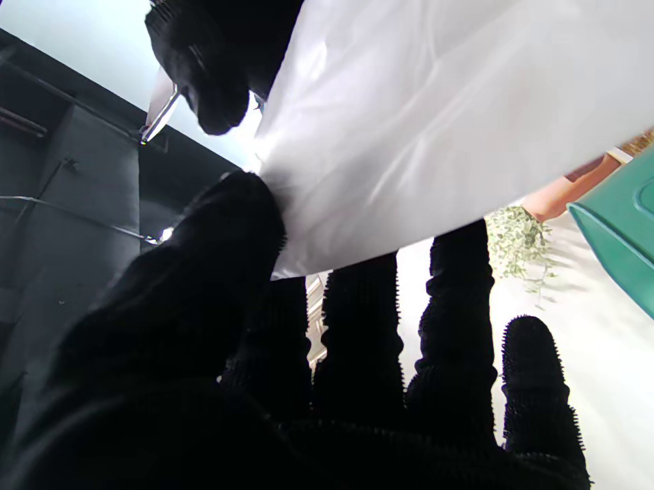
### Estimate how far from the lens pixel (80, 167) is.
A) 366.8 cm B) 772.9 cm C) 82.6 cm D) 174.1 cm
A)

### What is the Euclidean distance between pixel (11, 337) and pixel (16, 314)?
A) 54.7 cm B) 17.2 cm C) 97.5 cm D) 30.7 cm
B)

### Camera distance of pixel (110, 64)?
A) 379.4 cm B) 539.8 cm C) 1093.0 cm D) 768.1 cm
A)

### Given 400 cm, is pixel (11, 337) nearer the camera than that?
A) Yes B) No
A)

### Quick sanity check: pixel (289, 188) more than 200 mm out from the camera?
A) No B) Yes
A)

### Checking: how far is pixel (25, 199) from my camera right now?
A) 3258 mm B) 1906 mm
A)

